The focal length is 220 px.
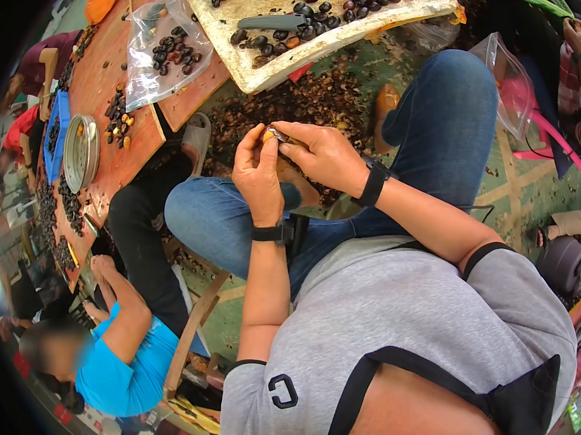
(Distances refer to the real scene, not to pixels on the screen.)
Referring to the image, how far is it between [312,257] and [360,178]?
20.1 centimetres

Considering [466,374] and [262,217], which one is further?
[262,217]

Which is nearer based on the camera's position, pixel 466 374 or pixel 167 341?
pixel 466 374

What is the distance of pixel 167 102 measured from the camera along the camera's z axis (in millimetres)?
393

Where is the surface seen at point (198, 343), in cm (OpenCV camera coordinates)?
(-34.4, 44.4, 66.2)

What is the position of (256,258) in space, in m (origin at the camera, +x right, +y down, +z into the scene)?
(-0.054, 0.063, 0.344)

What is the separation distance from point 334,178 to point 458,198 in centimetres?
20.4

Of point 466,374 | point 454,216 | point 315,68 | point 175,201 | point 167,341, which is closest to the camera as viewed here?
point 466,374

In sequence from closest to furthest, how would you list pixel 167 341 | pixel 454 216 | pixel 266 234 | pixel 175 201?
pixel 454 216 → pixel 266 234 → pixel 175 201 → pixel 167 341

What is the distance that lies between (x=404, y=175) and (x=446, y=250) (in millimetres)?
137

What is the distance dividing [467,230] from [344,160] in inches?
7.64

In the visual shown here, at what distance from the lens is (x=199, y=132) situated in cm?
73.0

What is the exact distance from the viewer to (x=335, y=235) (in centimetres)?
41.9

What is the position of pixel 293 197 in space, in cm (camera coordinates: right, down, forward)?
(0.9, -5.6, 63.4)

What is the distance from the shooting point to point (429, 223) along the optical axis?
0.841 ft

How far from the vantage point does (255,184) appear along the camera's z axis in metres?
0.30

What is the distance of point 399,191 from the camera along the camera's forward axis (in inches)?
10.13

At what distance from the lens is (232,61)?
305mm

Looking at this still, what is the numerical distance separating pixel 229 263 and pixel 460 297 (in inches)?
14.37

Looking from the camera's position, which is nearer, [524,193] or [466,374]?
[466,374]

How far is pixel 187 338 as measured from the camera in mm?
566

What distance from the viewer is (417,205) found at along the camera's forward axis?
0.839ft

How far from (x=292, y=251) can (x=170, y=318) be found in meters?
0.48
